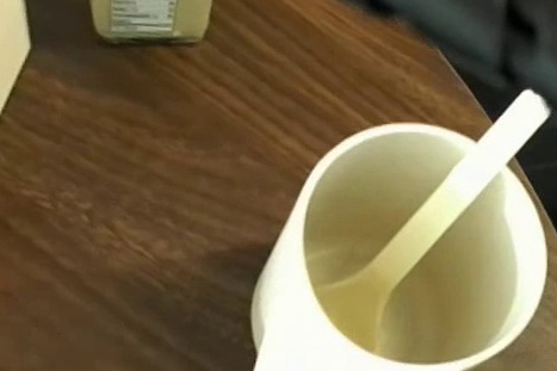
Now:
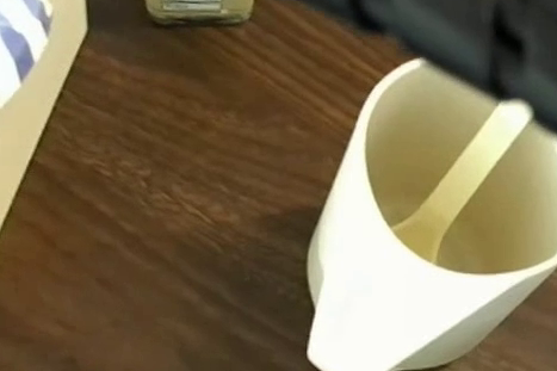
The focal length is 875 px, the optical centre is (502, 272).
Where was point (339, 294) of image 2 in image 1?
[274, 367]
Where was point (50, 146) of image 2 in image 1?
out of view
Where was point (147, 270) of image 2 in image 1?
[85, 310]
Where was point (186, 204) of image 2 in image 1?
[129, 240]
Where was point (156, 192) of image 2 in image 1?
[98, 227]
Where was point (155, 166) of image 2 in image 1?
[98, 198]
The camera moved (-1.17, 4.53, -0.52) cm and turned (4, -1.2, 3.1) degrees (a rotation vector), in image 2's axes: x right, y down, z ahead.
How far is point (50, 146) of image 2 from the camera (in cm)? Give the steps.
In image 1: out of view, so can't triangulate
Depth ~ 33.1 cm
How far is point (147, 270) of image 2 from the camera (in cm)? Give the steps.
In image 1: (85, 310)
Lens distortion: small
With the camera's turn undone = (85, 310) rotated by (-4, 1.2, -3.1) degrees = (109, 393)
Shift in y = 393 - 270 = 123 px
Pixels from centre = 393 - 272 = 121 px
Depth = (focal length * move down - pixels from centre * move ahead) / shift = (875 * 4.53 - 121 * (-0.52)) / 123 = (3963.75 - (-62.92)) / 123 = 4026.67 / 123 = 32.7 cm
